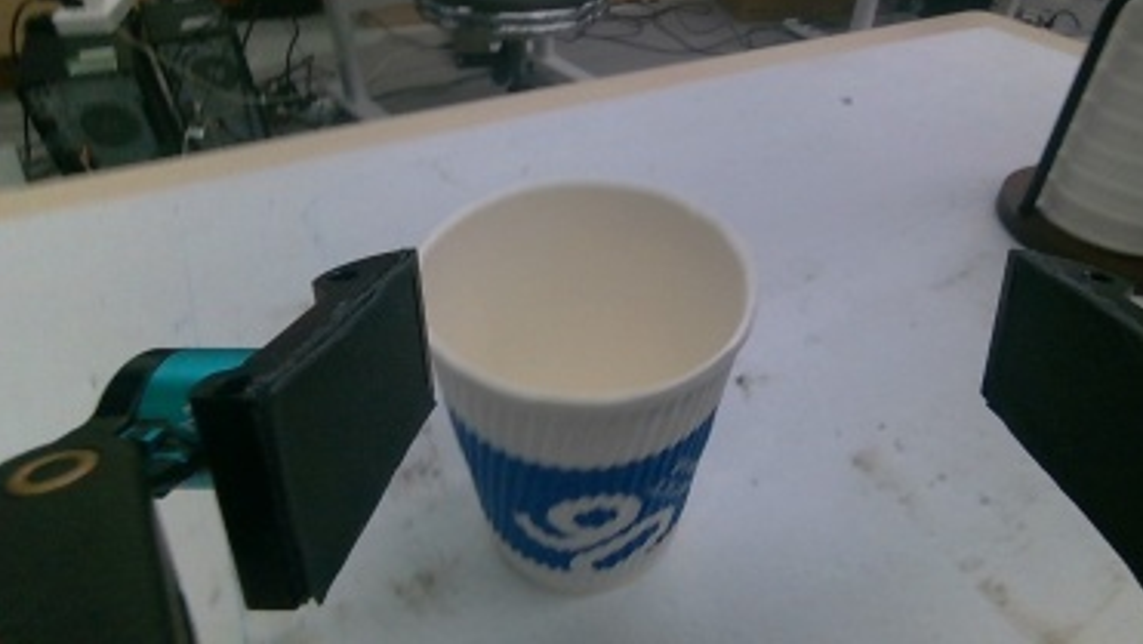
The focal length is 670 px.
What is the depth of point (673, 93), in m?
0.466
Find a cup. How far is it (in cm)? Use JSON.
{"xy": [589, 288], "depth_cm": 18.3}
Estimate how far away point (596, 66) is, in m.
2.154
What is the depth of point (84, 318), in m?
0.265
